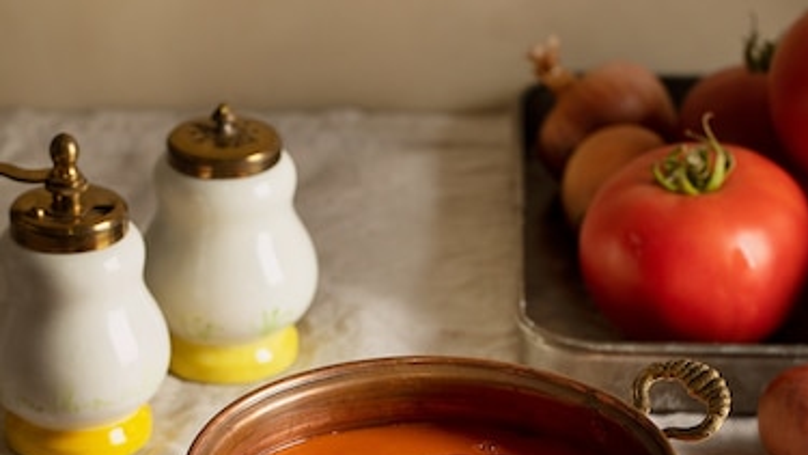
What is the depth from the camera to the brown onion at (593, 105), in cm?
124.3
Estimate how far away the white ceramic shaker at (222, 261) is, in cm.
103.2
